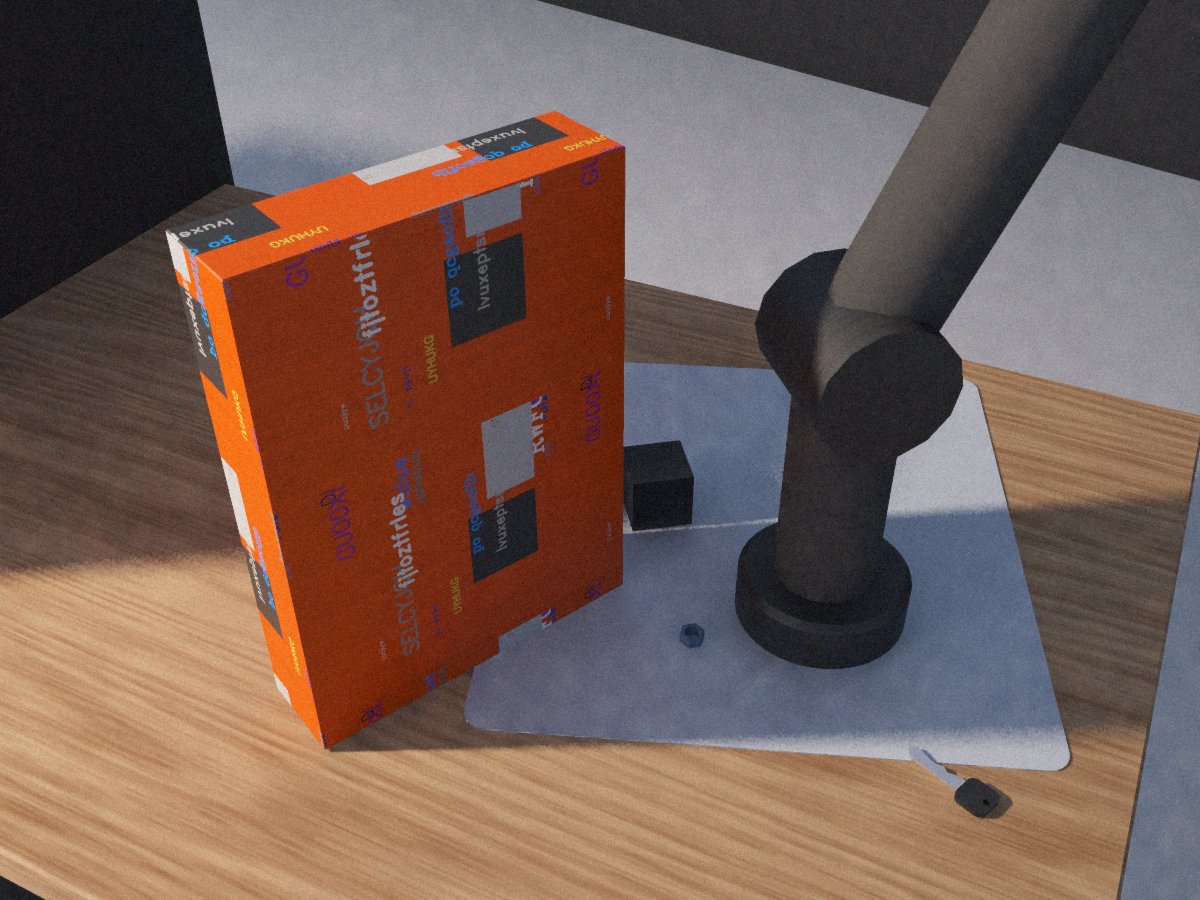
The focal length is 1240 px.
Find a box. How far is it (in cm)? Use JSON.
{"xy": [419, 407], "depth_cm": 57.7}
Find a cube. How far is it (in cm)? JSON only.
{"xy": [657, 485], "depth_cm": 77.1}
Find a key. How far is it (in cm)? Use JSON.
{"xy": [965, 790], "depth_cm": 62.7}
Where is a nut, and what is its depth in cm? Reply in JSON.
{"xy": [691, 631], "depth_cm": 71.7}
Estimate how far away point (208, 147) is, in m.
1.17
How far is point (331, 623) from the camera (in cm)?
61.0
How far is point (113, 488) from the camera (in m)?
0.83
